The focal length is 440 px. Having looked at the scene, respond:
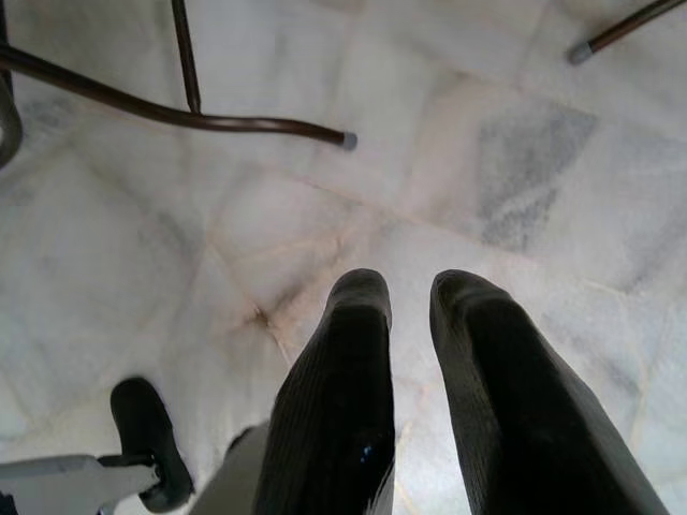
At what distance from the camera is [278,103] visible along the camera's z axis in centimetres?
71.9

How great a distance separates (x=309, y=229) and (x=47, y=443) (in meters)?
0.518

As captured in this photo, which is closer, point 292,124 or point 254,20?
point 292,124

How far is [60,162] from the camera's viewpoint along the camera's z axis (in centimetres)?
74.3

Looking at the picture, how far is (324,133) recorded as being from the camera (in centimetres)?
64.5

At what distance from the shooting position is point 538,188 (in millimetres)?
670

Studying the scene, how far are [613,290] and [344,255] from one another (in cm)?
40.6

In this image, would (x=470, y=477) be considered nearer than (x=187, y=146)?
Yes

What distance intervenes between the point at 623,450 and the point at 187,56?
26.22 inches

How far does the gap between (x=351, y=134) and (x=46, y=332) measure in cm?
57.8

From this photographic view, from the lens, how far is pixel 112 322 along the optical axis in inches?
26.66

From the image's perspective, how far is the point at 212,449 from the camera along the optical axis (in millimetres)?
639

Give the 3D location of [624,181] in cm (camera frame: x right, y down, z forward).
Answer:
(43.1, -10.7, 66.3)

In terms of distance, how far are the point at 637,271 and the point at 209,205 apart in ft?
2.179

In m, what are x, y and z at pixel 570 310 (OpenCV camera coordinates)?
(0.337, 0.088, 0.642)

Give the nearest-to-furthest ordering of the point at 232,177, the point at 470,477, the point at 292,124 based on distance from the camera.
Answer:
the point at 470,477, the point at 292,124, the point at 232,177

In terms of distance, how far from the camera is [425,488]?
620mm

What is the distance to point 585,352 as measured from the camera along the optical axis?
24.92 inches

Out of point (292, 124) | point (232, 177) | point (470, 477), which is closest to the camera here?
point (470, 477)

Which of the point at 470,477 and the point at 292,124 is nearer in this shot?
the point at 470,477

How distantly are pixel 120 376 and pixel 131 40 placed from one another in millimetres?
614

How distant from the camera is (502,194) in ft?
2.208

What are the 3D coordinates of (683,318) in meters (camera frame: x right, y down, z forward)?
(0.496, 0.098, 0.631)
